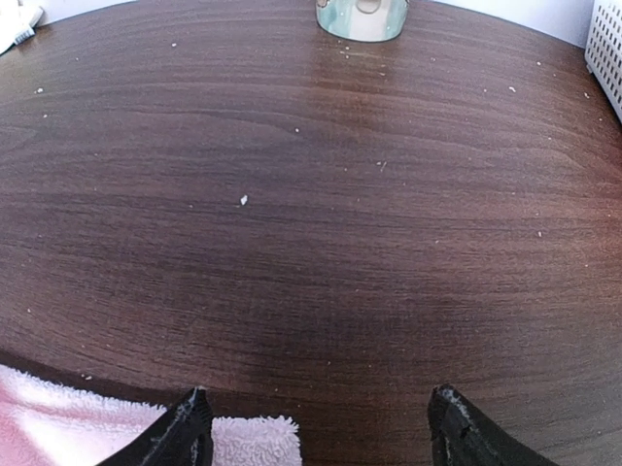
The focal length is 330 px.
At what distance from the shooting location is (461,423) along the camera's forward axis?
68 mm

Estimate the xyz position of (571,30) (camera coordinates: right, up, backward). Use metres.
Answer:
(0.325, 0.255, -0.275)

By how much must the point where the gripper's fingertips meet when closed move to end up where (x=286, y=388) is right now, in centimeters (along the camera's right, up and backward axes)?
(-1.3, -0.6, -2.5)

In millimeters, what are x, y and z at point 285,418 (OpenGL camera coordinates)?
(-12, -72, -111)

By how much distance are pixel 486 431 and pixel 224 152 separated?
0.168m

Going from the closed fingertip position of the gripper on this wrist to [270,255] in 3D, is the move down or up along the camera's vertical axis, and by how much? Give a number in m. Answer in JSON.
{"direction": "up", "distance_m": 0.044}

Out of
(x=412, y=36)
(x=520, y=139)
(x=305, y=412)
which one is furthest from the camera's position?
(x=412, y=36)

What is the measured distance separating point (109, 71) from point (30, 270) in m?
0.175

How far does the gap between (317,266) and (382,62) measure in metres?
0.166

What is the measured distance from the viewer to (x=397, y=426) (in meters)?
0.111

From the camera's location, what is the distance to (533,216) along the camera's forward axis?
15.9cm

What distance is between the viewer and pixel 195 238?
146 millimetres

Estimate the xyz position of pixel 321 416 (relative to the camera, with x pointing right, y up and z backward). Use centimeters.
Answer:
(0.2, -7.1, -11.3)

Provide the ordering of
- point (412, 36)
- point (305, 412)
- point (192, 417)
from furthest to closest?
point (412, 36) > point (305, 412) > point (192, 417)

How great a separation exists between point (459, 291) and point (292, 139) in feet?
0.383

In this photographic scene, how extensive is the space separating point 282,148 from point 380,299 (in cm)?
9.4

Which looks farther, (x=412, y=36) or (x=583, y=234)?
(x=412, y=36)

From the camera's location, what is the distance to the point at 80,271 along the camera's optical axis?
5.30 inches

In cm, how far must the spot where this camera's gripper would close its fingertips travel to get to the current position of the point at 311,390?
2.6

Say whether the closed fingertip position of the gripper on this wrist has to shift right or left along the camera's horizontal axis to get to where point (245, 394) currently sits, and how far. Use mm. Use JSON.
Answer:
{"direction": "left", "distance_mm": 29}

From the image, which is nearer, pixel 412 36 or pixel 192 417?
pixel 192 417

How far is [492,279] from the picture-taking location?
14.1 cm

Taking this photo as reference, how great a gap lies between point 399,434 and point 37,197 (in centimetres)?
23.4

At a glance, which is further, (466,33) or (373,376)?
(466,33)

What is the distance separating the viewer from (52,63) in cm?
23.1

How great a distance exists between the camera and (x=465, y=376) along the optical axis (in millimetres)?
120

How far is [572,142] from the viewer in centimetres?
19.3
